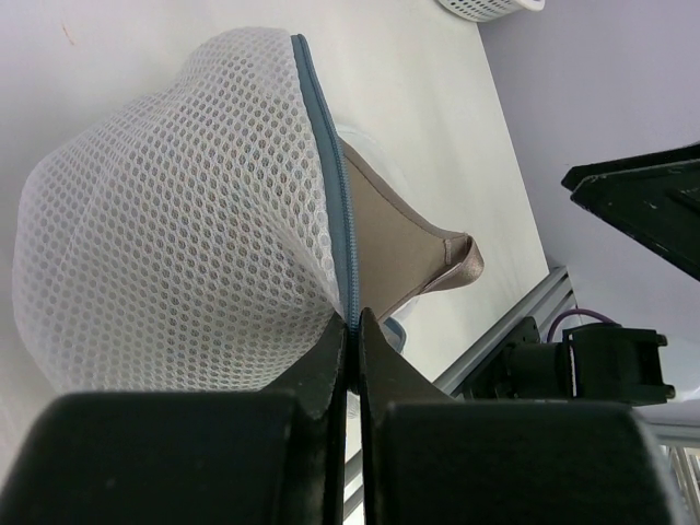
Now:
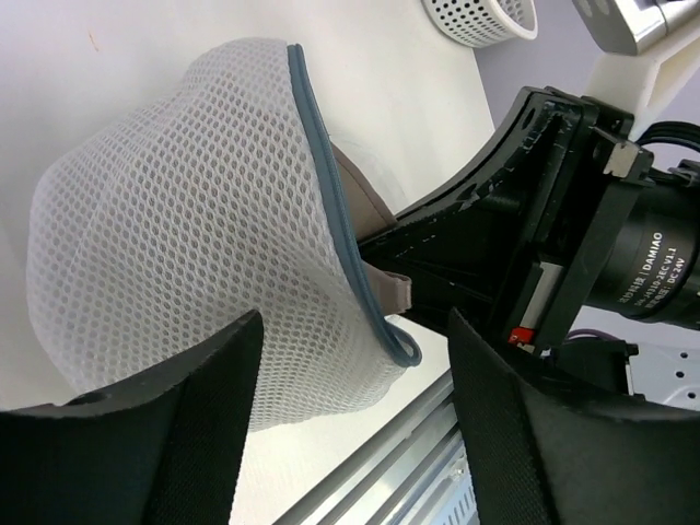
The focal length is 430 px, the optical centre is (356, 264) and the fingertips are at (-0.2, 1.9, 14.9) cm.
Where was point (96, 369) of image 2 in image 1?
[85, 374]
